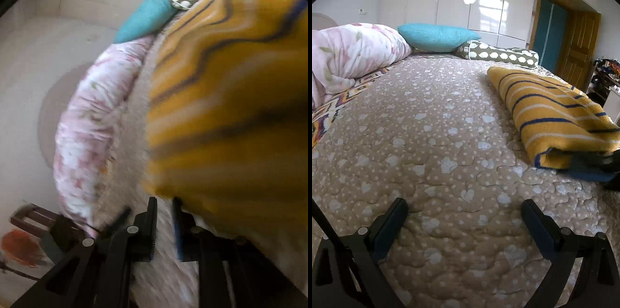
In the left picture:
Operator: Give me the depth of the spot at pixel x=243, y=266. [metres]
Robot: In camera coordinates, the spot at pixel x=243, y=266 has a depth of 0.040 metres.
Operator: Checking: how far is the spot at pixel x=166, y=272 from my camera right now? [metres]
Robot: The camera sees the spot at pixel x=166, y=272 at a depth of 0.096 metres.
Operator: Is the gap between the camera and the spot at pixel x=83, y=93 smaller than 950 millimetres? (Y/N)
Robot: Y
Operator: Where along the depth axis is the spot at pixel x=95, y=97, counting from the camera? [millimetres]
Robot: The spot at pixel x=95, y=97 is at a depth of 525 millimetres.
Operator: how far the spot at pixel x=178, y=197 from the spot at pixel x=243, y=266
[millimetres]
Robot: Taking depth into account, the spot at pixel x=178, y=197 and the spot at pixel x=243, y=266 are 85 millimetres apart.
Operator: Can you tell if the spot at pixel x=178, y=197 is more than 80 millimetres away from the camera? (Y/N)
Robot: Y
